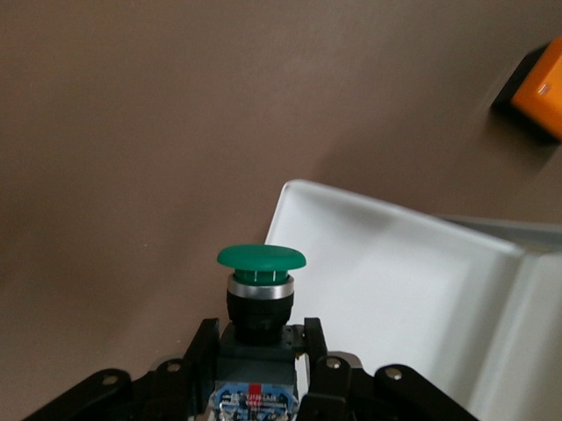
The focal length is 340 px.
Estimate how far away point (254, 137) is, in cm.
35.3
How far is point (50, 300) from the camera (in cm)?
35.5
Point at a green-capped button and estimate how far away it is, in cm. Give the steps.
Location: (260, 265)
Edges: (223, 264), (305, 264)
Span in the image = 305 − 223 = 82 px
Real span ≈ 3.3 cm
Depth = focal length × real span / span in the image = 340 × 3.3 / 82 = 13.7 cm
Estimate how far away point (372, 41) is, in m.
0.352
